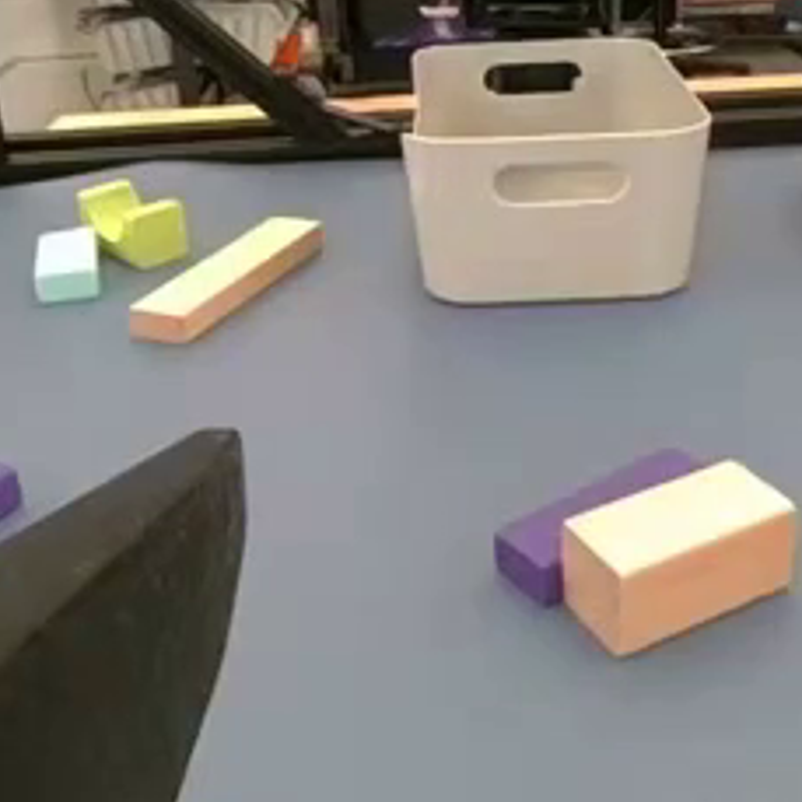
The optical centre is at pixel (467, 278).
1. With the camera at the origin and axes x right, y down, z forward, what are the coordinates of the salmon-orange bar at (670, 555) in m?
0.055, 0.073, 0.305
